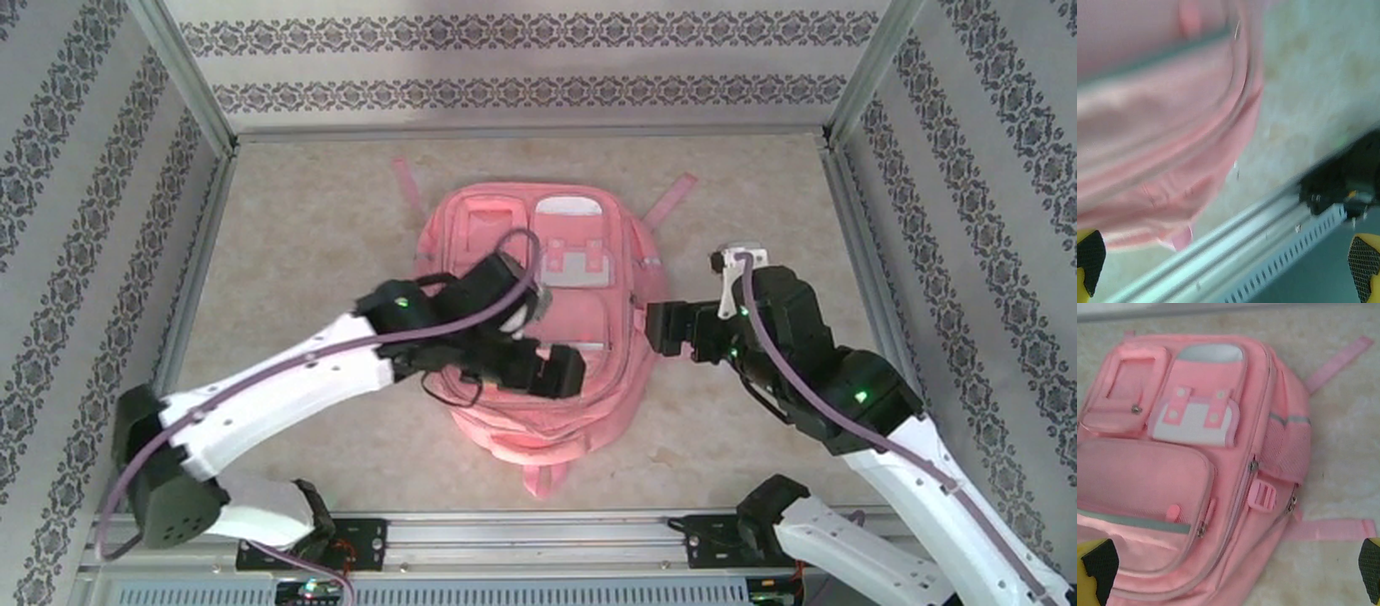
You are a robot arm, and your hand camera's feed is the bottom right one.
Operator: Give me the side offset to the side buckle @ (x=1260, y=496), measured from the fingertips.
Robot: 2.7 cm to the right
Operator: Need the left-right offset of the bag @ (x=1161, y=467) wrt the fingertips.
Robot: 9.1 cm to the left
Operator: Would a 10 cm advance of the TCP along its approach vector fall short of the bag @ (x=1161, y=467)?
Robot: yes
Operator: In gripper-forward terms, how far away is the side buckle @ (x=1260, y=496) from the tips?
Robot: approximately 16.9 cm
